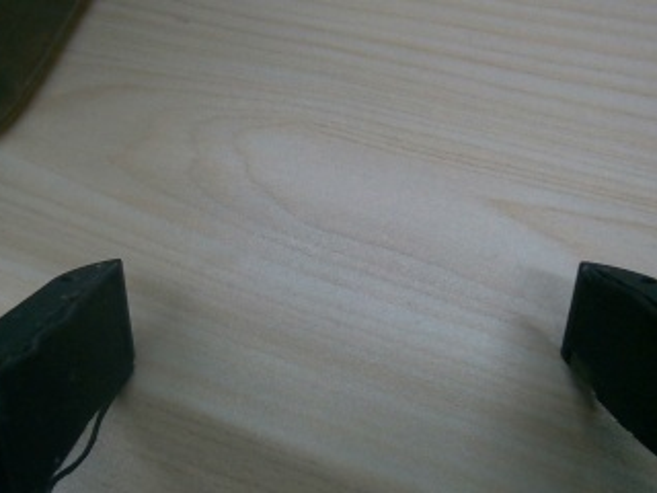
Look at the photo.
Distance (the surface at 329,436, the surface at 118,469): 42 millimetres
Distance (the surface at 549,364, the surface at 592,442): 16 millimetres
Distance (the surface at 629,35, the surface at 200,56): 137 millimetres
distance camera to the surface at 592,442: 91 millimetres
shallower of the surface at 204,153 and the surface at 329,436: the surface at 329,436
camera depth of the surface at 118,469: 84 millimetres
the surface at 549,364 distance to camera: 97 millimetres
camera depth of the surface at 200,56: 137 millimetres
